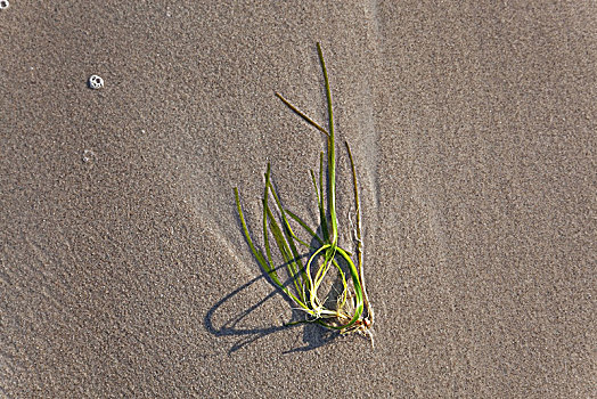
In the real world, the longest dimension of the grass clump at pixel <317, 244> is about 20.0 centimeters.
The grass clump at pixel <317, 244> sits 37.5 centimeters from the camera.
